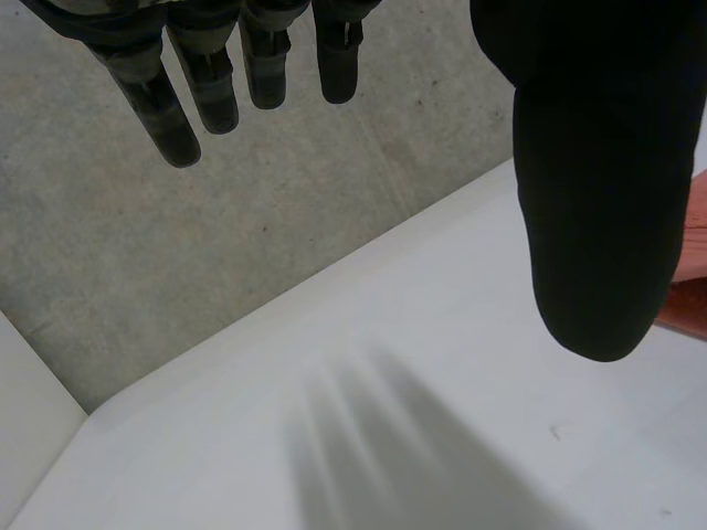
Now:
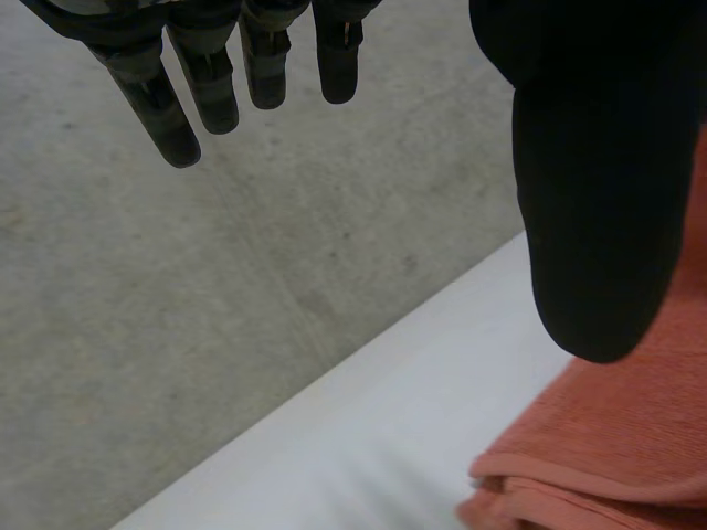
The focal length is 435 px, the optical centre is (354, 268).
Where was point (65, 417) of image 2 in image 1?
[173, 237]
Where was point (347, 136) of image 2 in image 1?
out of view
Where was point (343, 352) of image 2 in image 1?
[421, 203]
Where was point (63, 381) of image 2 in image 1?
[170, 204]
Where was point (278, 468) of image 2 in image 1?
[369, 283]
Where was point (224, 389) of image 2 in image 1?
[310, 226]
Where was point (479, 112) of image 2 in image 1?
out of view
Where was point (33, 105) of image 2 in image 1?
out of view
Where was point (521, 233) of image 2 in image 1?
hidden
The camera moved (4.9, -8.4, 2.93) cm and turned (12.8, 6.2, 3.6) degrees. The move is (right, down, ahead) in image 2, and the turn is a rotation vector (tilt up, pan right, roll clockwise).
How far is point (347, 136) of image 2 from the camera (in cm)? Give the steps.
In image 1: out of view, so can't triangulate
Estimated depth ≈ 72.0 cm
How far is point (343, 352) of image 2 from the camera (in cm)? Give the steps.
In image 1: (421, 203)
Lens distortion: small
With the camera's turn undone = (421, 203) rotated by (-12.8, -6.2, -3.6) degrees = (372, 298)
Parallax in y = 298 - 352 = -54 px
Pixels from centre = 298 - 268 = 30 px
Depth = (focal length * move down - pixels from centre * move ahead) / parallax = (435 * (-8.4) - 30 * 2.93) / (-54) = (-3654 - 87.9) / (-54) = -3741.9 / (-54) = 69.3 cm
